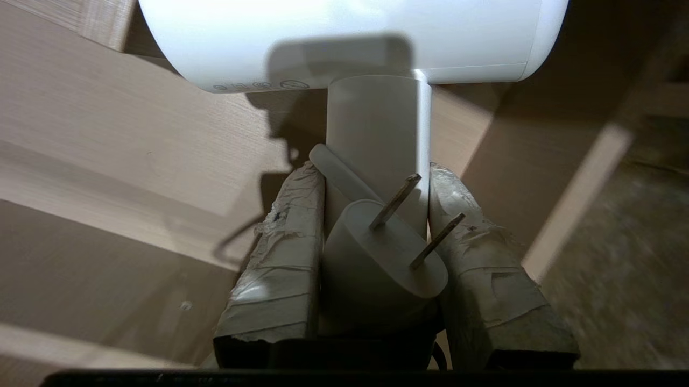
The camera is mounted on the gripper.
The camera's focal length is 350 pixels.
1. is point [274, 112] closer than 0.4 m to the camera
Yep.
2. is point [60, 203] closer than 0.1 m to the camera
Nope.
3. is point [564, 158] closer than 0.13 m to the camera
Nope.
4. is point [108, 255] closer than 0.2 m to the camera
Nope.
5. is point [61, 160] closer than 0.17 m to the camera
Nope.
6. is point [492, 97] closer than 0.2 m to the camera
Nope.
